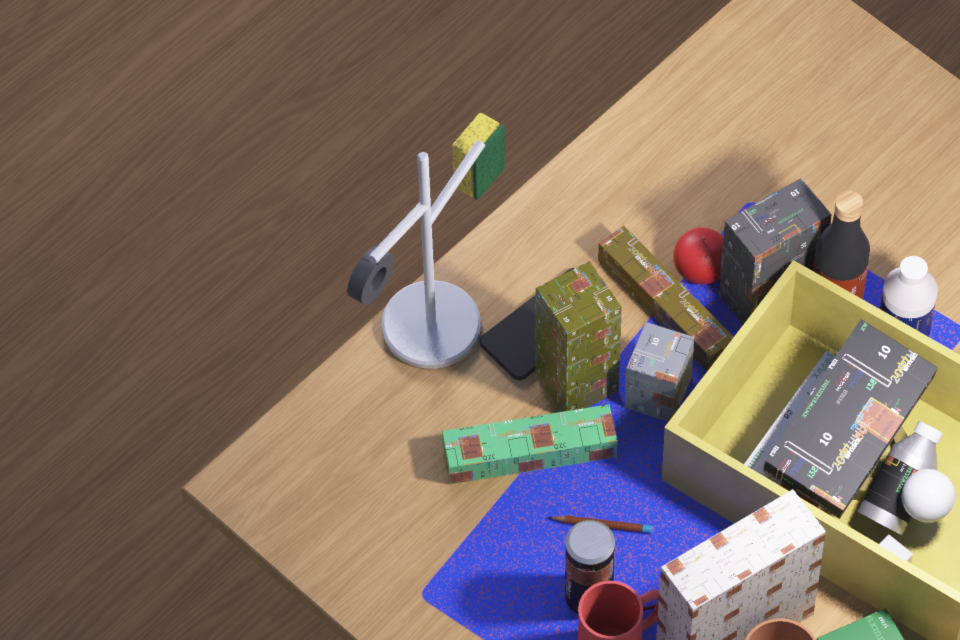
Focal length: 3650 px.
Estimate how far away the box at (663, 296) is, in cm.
417.1
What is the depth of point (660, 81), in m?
4.354
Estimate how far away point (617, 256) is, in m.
4.181
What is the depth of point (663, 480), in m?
4.073
